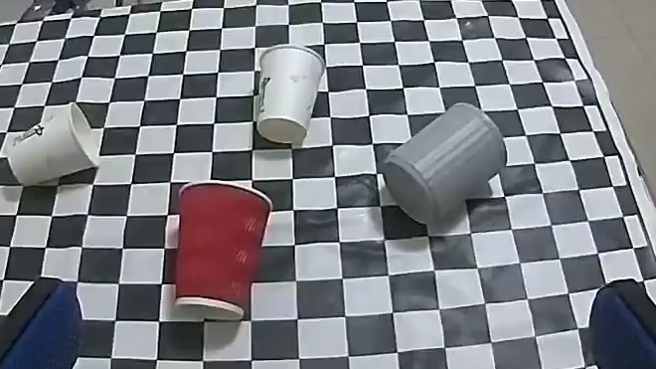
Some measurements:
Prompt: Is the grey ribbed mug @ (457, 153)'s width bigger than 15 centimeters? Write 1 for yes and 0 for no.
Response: 0

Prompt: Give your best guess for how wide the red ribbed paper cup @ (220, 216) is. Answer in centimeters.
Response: I'd estimate 7.5 centimeters.

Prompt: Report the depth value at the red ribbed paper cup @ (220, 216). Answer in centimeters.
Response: Depth: 54.5 centimeters.

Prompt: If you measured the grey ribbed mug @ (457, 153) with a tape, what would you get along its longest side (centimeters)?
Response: Around 12.5 centimeters, longest side.

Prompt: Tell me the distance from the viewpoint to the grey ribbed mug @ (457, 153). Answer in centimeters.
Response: About 59.4 centimeters.

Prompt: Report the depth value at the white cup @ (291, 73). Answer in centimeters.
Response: 67.7 centimeters.

